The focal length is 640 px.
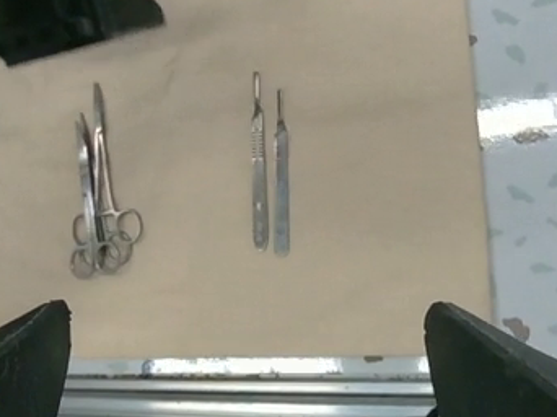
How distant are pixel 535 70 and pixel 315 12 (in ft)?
0.528

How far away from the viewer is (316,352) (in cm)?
47.3

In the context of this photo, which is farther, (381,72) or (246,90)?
(246,90)

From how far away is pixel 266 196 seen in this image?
0.492m

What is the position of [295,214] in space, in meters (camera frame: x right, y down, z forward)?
(0.012, 0.005, 0.483)

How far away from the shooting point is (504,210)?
0.432 meters

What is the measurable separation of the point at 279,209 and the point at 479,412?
1.239 ft

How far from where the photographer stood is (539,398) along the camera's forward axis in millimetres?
90

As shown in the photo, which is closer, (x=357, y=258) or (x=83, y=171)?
(x=357, y=258)

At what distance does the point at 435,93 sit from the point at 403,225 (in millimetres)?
94

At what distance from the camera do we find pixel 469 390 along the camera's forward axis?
119mm

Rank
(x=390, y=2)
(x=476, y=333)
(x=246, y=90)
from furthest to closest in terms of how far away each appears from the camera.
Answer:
(x=246, y=90) → (x=390, y=2) → (x=476, y=333)

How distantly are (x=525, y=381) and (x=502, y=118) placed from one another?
368 mm

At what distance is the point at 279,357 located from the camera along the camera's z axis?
0.484 meters

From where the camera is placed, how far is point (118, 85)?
54.5 centimetres

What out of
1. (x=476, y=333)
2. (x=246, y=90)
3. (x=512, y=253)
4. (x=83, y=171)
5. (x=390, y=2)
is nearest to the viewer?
(x=476, y=333)

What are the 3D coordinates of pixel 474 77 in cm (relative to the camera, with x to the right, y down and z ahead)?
(13.2, -8.8, 44.2)

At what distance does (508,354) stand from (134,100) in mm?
474

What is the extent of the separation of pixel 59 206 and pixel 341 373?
0.944ft

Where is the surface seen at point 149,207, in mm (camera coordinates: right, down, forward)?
(-108, 0, 530)

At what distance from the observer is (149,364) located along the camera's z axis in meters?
0.525

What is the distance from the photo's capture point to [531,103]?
1.409 ft
